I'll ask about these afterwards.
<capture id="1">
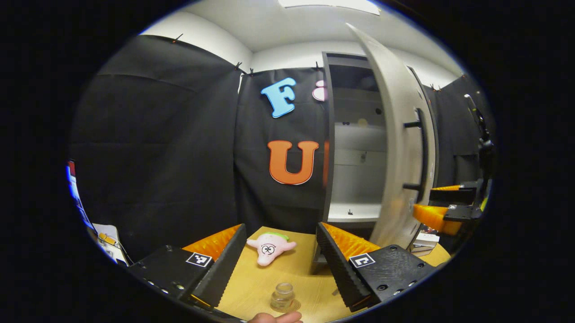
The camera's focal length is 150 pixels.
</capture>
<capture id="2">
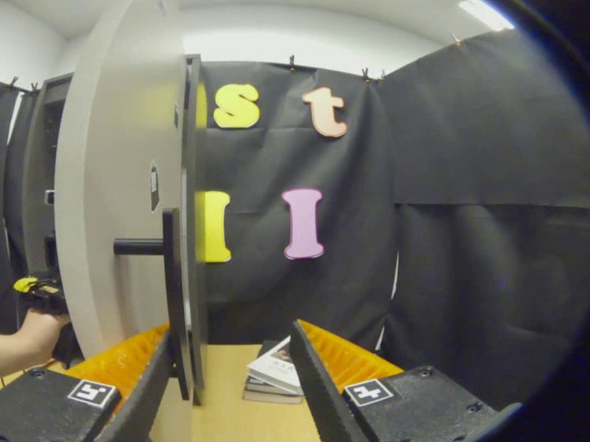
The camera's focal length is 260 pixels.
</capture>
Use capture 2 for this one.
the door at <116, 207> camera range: 11.6 cm
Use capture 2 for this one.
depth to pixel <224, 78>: 92.0 cm
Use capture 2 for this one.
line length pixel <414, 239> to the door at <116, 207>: 97.7 cm
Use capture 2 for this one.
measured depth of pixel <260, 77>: 95.9 cm
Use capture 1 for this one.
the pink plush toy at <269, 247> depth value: 52.9 cm
